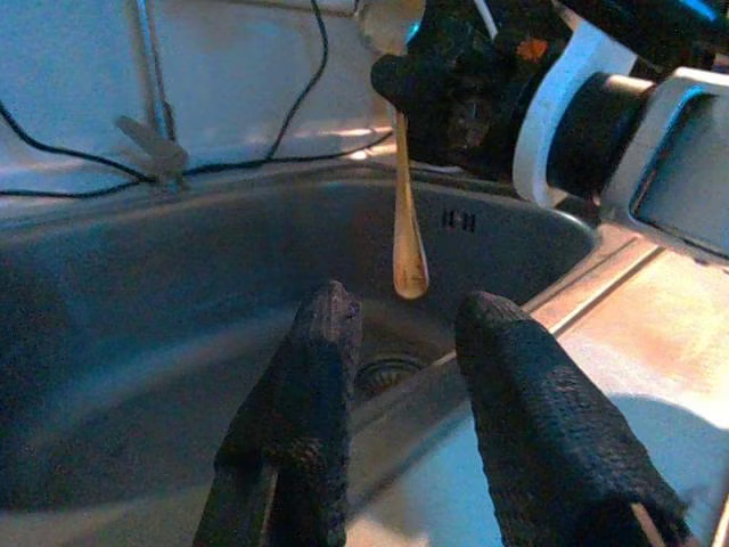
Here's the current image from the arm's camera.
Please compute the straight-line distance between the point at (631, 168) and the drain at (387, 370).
My estimate is 407 millimeters.
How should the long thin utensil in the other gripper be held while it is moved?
Firmly by its handle, moving slowly
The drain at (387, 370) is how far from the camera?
520 millimeters.
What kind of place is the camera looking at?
A metal sink and its surround
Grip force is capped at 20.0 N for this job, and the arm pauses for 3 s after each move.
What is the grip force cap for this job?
20.0 N
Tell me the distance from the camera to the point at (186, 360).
Around 492 millimeters.
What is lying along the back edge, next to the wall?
A thin black cable
